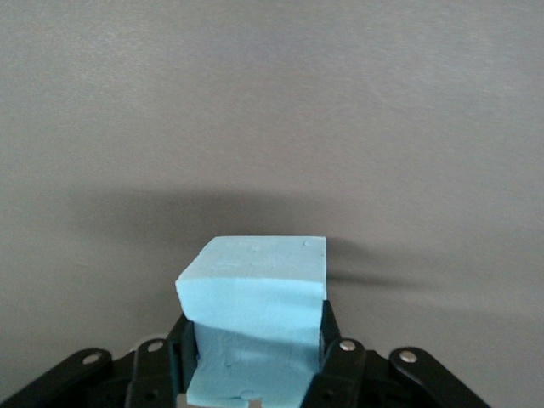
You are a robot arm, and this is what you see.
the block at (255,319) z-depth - 125 millimetres.
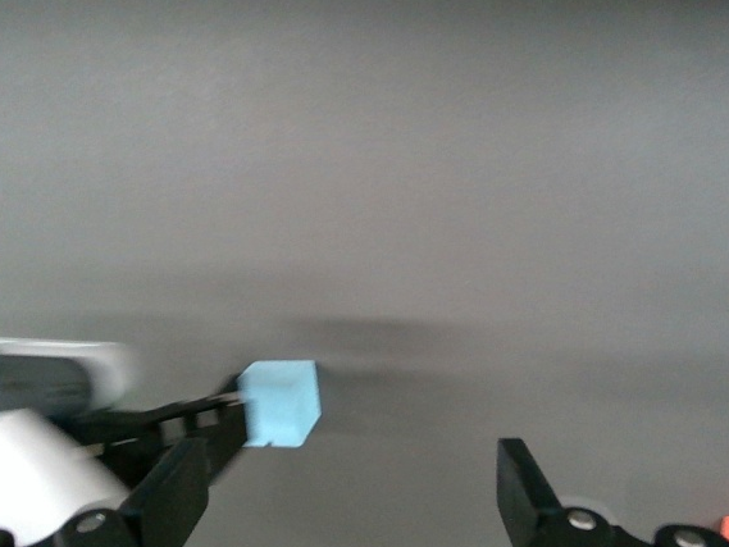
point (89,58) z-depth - 451 millimetres.
